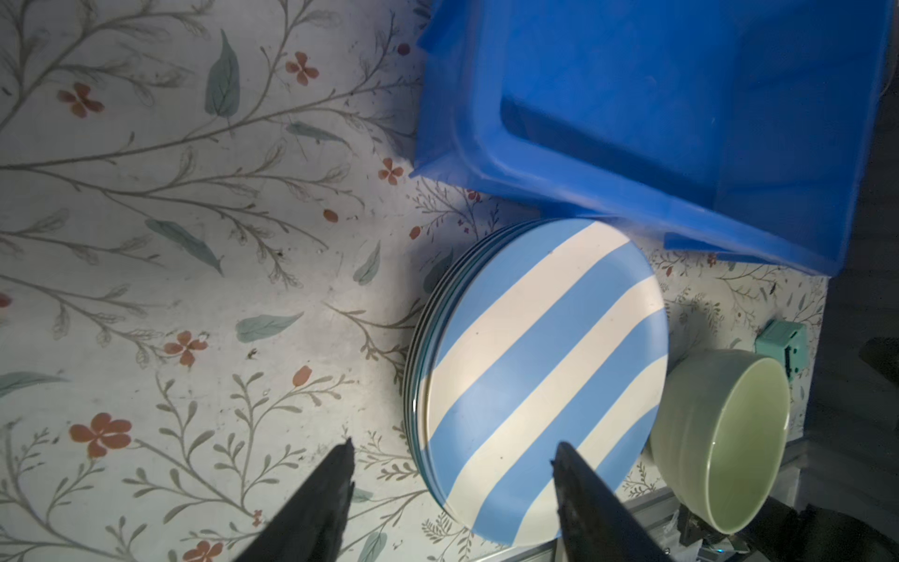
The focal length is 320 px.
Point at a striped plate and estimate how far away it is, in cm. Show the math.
Position in the image: (541, 367)
Edge pixels: (425, 480), (657, 281)
Apparent size = sqrt((657 - 425)**2 + (480 - 281)**2) = 306 px
Actual size ~ 20.4 cm
Depth = focal length * actual size / apparent size = 320 * 20.4 / 306 = 21.3 cm
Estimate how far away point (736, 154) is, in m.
0.326
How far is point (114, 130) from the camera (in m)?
0.133
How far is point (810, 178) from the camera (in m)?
0.279
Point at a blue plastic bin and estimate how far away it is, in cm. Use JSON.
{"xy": [685, 115], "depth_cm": 29.2}
